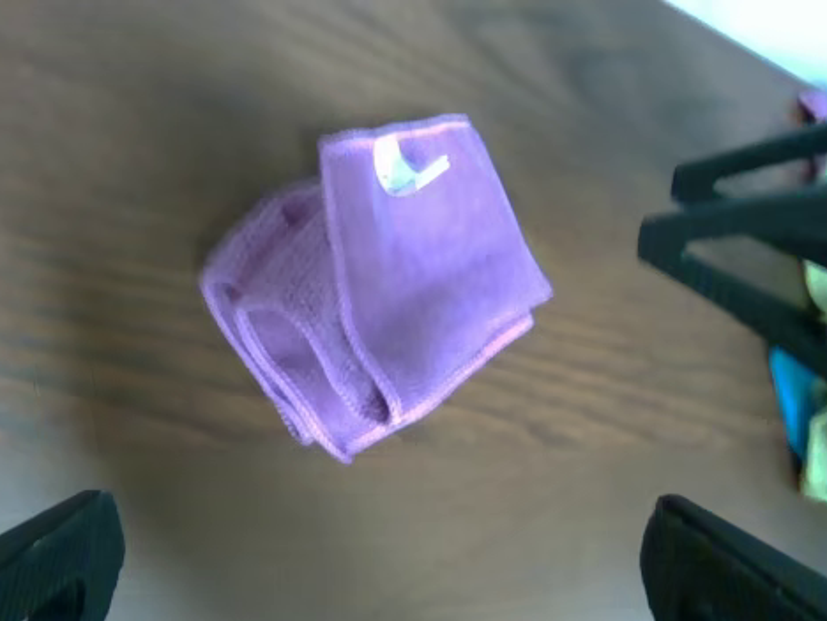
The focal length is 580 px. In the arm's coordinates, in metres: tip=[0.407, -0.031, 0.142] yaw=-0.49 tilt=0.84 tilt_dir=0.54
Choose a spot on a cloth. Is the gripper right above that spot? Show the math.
Cloth: pixel (375, 283)
Going straight down, the gripper lands at: (181, 482)
Offset right in the image ~ 0.061 m
Offset up in the image ~ 0.078 m
Image right, in the arm's axes = (cos(yaw), sin(yaw)) = (cos(-0.49), sin(-0.49)) = (0.882, -0.471)
Image up, in the arm's axes = (-sin(yaw), cos(yaw)) = (0.471, 0.882)
Move = offset right * image right + offset up * image up = 0.061 * (0.882, -0.471) + 0.078 * (0.471, 0.882) = (0.091, 0.040) m
Target = tip + move = (0.407, -0.031) + (0.091, 0.040) = (0.498, 0.009) m
Length of the move = sqrt(0.091**2 + 0.040**2) = 0.099 m
Lined up (within 0.02 m)? 0.099 >= 0.02, so no
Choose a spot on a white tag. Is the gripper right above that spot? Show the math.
White tag: pixel (398, 177)
Going straight down, the gripper lands at: (181, 482)
Offset right in the image ~ 0.071 m
Offset up in the image ~ 0.128 m
Image right, in the arm's axes = (cos(yaw), sin(yaw)) = (cos(-0.49), sin(-0.49)) = (0.882, -0.471)
Image up, in the arm's axes = (-sin(yaw), cos(yaw)) = (0.471, 0.882)
Move = offset right * image right + offset up * image up = 0.071 * (0.882, -0.471) + 0.128 * (0.471, 0.882) = (0.123, 0.079) m
Target = tip + move = (0.407, -0.031) + (0.123, 0.079) = (0.530, 0.048) m
Length of the move = sqrt(0.123**2 + 0.079**2) = 0.146 m
Lined up (within 0.02 m)? 0.146 >= 0.02, so no
